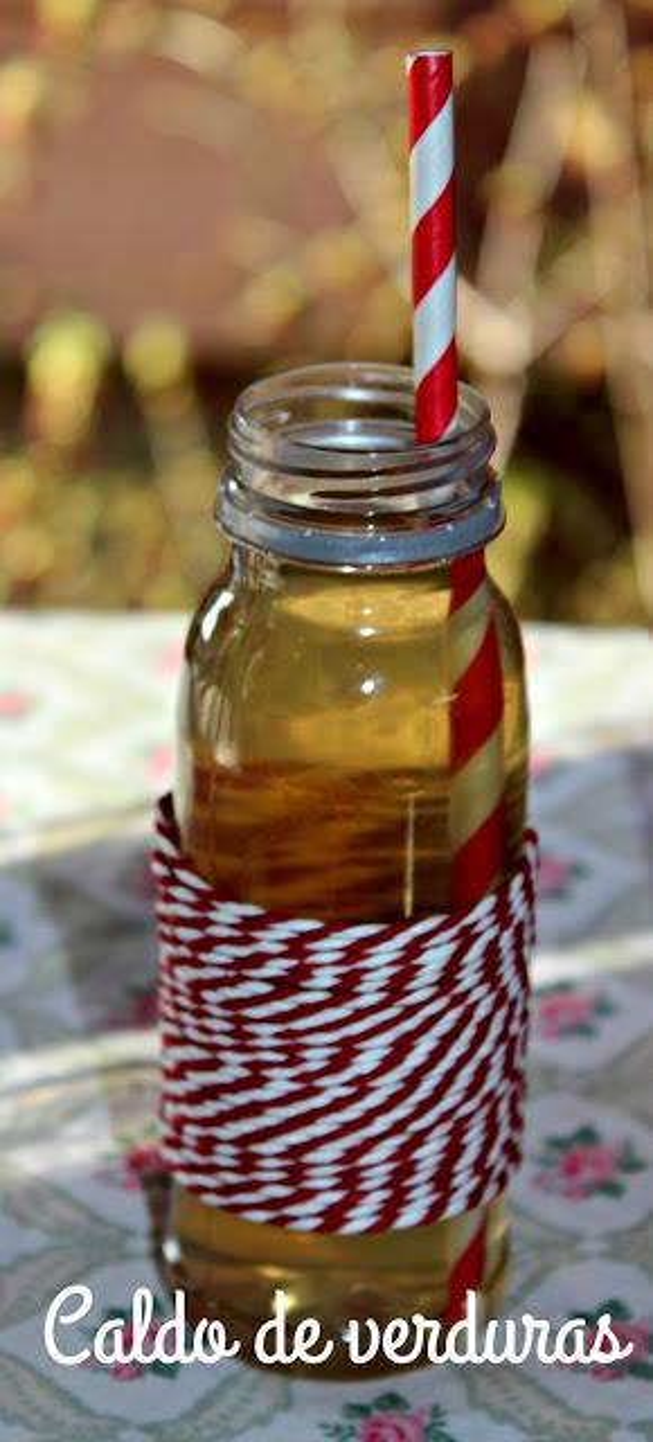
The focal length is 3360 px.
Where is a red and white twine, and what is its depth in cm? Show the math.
Location: (338, 1053)
Opposite edges: (163, 1017), (519, 1093)
Size in pixels = √((519 - 163)² + (1093 - 1017)²) = 364 px
Actual size ≈ 5.4 cm
Depth = focal length · actual size / size in pixels = 3360 · 5.4 / 364 = 49.8 cm
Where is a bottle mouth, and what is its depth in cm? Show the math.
Location: (356, 472)
Opposite edges: (230, 454), (498, 492)
Size in pixels = √((498 - 230)² + (492 - 454)²) = 271 px
Actual size ≈ 3.9 cm
Depth = focal length · actual size / size in pixels = 3360 · 3.9 / 271 = 48.4 cm
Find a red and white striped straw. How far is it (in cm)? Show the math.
Location: (469, 573)
Opposite edges: (433, 50), (460, 1312)
Size in pixels = √((460 - 433)² + (1312 - 50)²) = 1262 px
Actual size ≈ 18.3 cm
Depth = focal length · actual size / size in pixels = 3360 · 18.3 / 1262 = 48.7 cm
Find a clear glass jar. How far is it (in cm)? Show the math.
Location: (341, 751)
Opposite edges: (334, 1366), (354, 366)
Size in pixels = √((354 - 334)² + (1366 - 366)²) = 1000 px
Actual size ≈ 14.6 cm
Depth = focal length · actual size / size in pixels = 3360 · 14.6 / 1000 = 49.1 cm
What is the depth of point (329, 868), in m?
0.492
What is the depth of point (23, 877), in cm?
65.2
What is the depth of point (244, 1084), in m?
0.499
